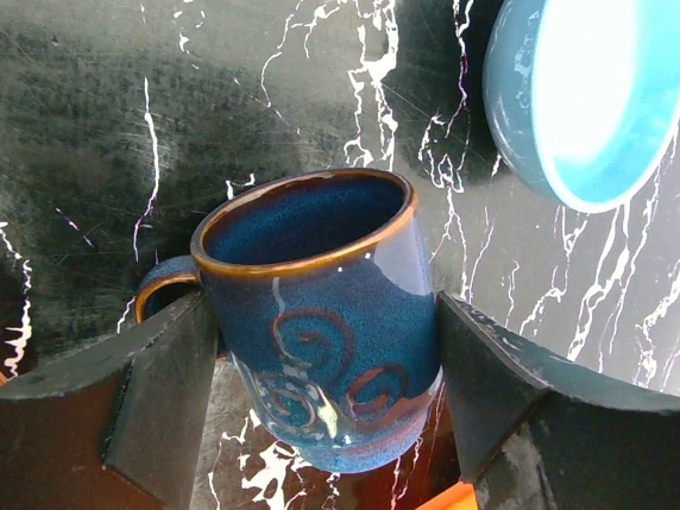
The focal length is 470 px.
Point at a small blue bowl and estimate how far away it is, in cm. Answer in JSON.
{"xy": [589, 63], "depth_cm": 21.9}
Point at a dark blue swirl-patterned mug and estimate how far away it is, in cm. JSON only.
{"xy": [310, 263], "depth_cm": 10.1}
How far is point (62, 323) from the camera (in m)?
0.136
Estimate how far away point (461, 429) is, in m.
0.121
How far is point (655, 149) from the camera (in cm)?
22.0
